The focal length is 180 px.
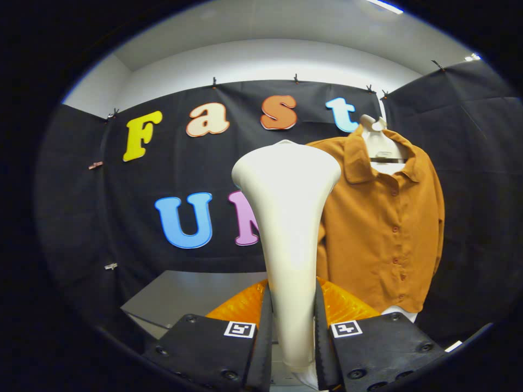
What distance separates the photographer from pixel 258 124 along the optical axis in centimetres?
89.6

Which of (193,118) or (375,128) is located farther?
(193,118)

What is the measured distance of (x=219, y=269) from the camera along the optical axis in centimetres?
85.8

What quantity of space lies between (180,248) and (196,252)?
94mm

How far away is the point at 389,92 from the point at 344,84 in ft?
1.47

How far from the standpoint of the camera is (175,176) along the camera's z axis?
0.85 meters

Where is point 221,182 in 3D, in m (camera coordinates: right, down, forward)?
(-0.201, -0.076, 0.873)

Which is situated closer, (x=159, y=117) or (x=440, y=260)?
(x=440, y=260)

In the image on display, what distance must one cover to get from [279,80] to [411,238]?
1168mm

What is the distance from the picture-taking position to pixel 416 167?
12.12 inches

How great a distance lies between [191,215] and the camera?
0.86 meters

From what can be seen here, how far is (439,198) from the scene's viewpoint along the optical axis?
304mm

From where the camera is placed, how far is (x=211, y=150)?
2.845ft

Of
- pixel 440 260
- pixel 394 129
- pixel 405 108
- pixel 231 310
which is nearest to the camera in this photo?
pixel 231 310

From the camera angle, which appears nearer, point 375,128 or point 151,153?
point 375,128

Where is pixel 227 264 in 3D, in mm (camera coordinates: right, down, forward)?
(-192, 406, 861)

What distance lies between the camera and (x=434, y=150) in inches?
23.28

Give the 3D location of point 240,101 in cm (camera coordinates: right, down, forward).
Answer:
(-14.9, -61.3, 88.1)

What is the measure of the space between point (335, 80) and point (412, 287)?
4.705 feet

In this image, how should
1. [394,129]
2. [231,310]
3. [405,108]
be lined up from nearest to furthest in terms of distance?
[231,310]
[405,108]
[394,129]

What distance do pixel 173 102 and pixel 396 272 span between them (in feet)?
4.43

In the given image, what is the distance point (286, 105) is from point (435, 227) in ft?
3.23

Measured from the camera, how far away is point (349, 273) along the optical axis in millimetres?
330
